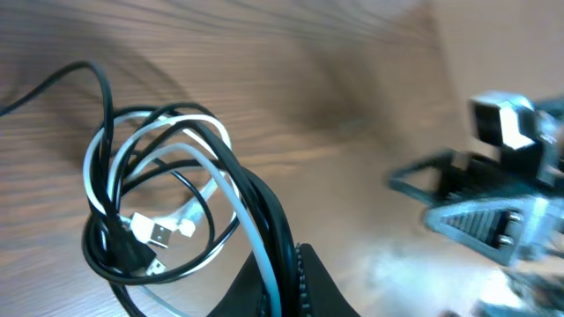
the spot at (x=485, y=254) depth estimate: 8.8in
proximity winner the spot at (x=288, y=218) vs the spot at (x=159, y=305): the spot at (x=159, y=305)
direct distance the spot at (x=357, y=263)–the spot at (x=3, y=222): 16.4in
